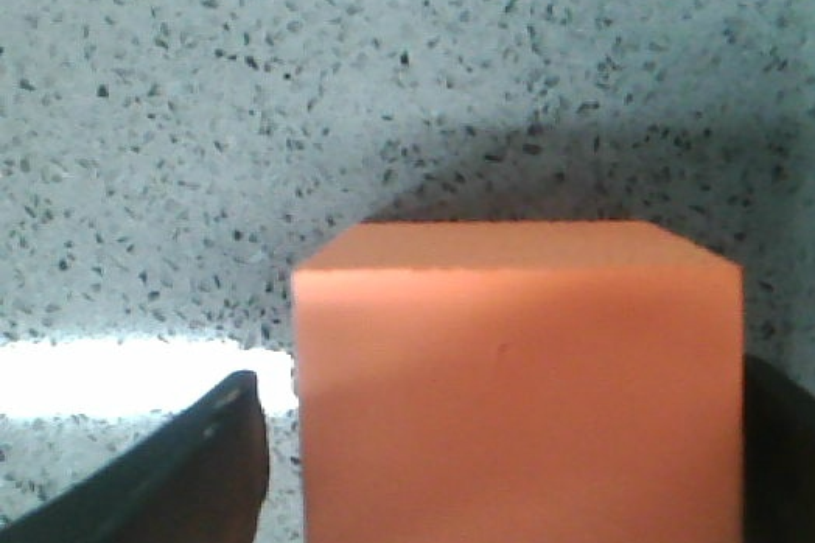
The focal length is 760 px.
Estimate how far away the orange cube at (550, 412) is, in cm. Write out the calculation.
Physical size ~ 5.8 cm
Opposite edges: (300, 412), (741, 412)
Apparent size = 741 - 300 = 441 px
Distance = focal length * physical size / apparent size = 760 * 5.8 / 441 = 10.0 cm
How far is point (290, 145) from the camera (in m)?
0.16
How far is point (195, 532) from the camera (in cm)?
8.8
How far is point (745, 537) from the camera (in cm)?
10.7
